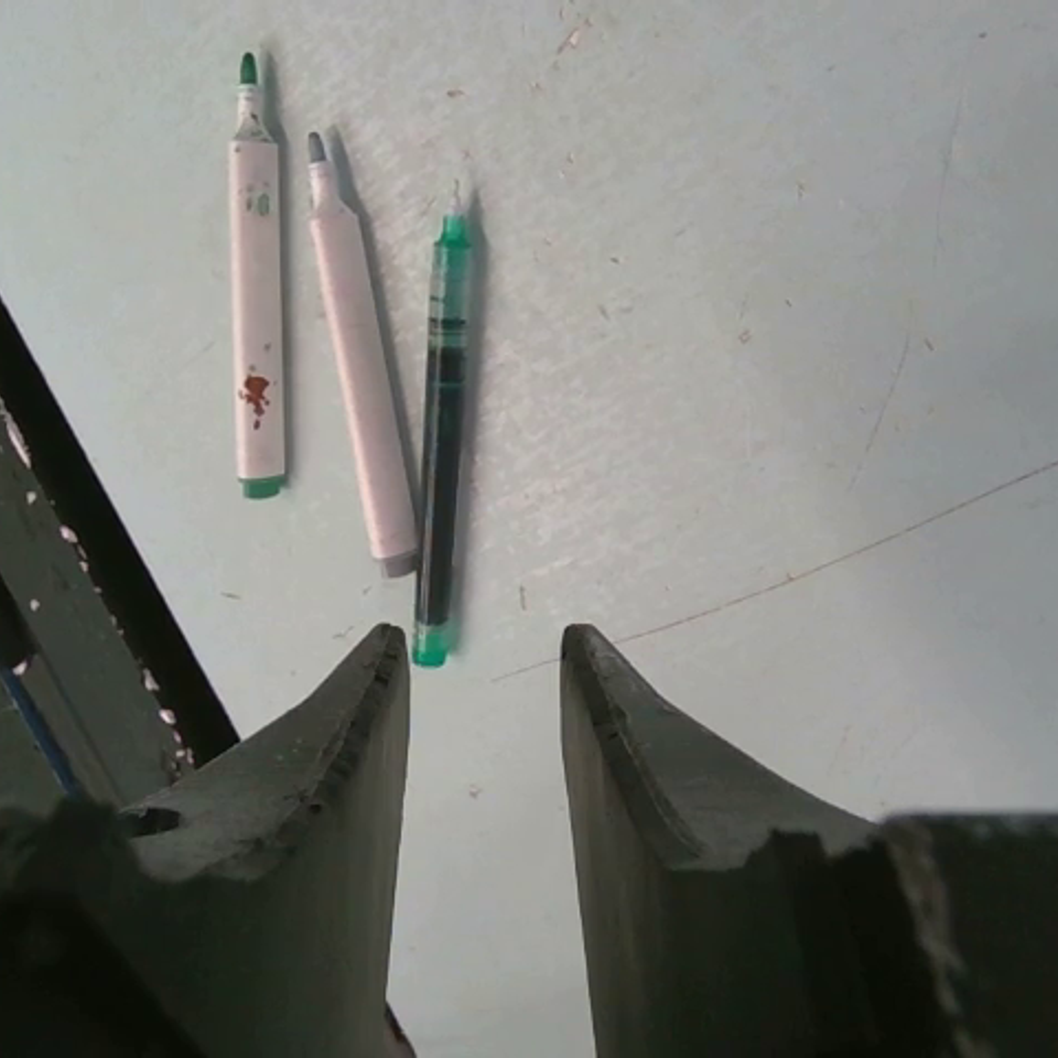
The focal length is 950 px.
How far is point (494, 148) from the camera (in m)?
0.219
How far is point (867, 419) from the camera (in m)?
0.203
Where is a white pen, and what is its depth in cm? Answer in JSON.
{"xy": [371, 408], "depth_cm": 24.1}
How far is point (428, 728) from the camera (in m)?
0.272
